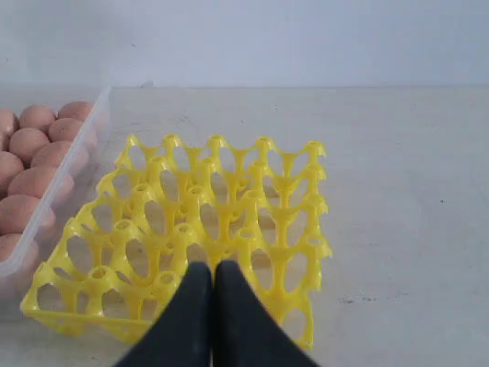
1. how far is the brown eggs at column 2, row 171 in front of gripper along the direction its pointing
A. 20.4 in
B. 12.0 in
B
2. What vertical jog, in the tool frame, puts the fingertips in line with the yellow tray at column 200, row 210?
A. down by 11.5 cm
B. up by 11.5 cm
A
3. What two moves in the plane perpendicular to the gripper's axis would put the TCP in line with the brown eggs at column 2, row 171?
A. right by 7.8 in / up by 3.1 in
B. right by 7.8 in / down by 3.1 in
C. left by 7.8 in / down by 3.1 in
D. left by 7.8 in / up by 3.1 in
C
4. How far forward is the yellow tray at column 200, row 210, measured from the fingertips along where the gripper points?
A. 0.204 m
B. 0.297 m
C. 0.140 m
B
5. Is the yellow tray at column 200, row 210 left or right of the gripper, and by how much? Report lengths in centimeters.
Left by 1.2 cm
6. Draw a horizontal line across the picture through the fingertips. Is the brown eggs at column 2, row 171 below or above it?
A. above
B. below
A
